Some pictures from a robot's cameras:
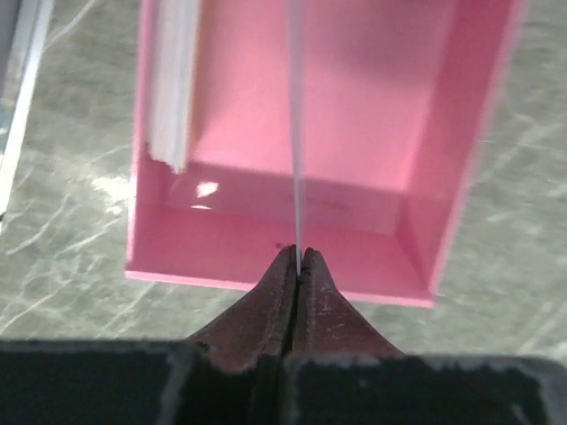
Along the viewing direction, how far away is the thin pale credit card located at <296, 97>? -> 269 millimeters
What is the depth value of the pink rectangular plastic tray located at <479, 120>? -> 217 millimeters
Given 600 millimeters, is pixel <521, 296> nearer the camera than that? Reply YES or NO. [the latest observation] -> YES
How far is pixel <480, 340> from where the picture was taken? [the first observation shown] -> 346 millimeters
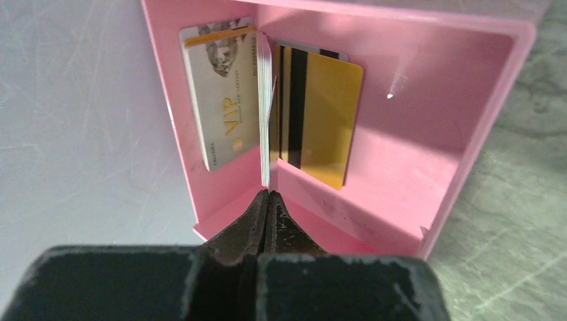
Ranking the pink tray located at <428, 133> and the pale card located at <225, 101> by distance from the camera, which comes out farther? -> the pale card
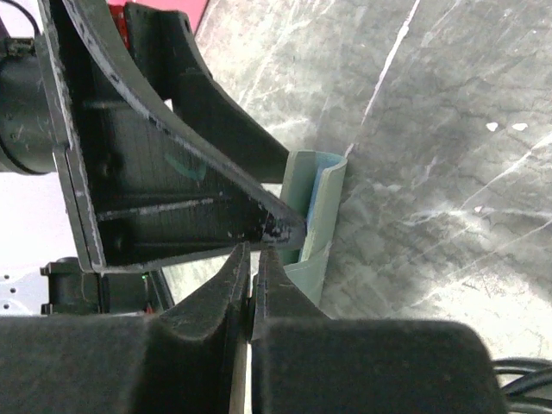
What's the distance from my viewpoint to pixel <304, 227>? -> 155 millimeters
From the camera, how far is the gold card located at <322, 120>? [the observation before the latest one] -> 187 millimeters
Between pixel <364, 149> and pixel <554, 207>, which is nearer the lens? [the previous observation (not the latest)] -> pixel <554, 207>
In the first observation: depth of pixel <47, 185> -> 286 millimeters
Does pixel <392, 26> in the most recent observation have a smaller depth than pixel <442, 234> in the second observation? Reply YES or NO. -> NO
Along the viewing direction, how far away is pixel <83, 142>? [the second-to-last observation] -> 161 millimeters
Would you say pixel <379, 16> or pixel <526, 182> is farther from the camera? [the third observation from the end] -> pixel <526, 182>
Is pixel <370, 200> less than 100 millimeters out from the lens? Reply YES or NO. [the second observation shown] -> NO
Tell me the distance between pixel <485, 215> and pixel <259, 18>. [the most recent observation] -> 245 millimeters
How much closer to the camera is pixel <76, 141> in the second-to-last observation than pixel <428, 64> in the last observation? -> 25 millimeters
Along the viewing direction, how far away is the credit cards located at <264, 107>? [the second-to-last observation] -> 202 millimeters
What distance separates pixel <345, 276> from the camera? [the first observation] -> 258 millimeters
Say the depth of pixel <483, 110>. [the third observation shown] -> 161 millimeters
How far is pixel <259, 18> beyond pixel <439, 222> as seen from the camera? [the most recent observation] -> 134 millimeters
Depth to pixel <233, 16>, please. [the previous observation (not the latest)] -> 167 millimeters
